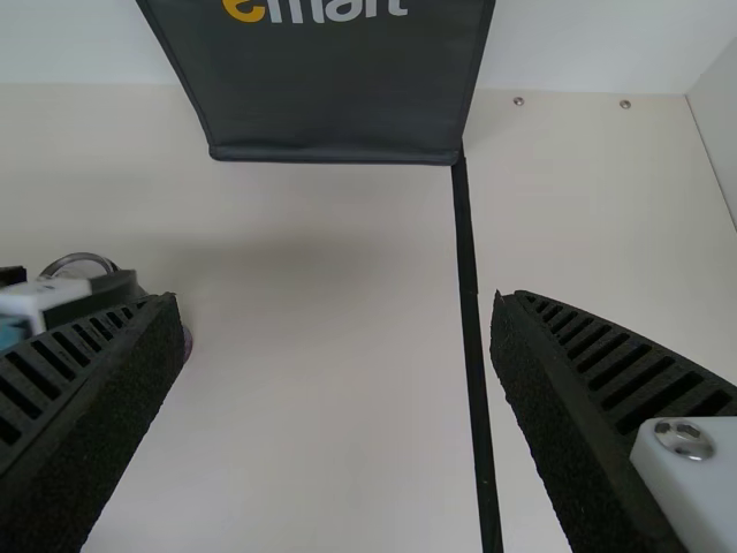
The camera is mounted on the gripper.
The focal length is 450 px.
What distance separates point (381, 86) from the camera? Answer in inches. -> 17.4 in.
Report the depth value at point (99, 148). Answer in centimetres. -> 54.3 cm.
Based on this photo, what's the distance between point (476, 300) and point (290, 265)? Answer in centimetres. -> 19.7 cm.
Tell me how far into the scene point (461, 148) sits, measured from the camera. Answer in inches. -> 21.7 in.
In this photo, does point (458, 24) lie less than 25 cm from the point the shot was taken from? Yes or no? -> No.
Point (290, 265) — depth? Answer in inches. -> 18.9 in.
